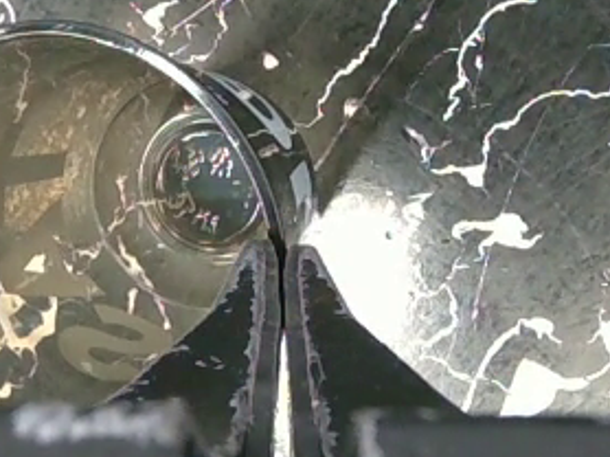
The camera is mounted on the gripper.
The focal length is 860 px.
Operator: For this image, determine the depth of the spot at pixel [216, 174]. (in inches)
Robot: Depth: 10.0 inches.
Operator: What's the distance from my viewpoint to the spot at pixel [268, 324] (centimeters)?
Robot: Roughly 11.5 centimeters.
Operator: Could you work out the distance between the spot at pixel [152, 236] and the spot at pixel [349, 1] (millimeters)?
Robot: Roughly 89 millimeters in a straight line.
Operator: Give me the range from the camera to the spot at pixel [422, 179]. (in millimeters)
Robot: The depth is 247 millimeters.
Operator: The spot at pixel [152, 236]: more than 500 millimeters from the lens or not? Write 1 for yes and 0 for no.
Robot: 0
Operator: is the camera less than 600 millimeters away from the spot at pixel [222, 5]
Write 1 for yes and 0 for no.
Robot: 1
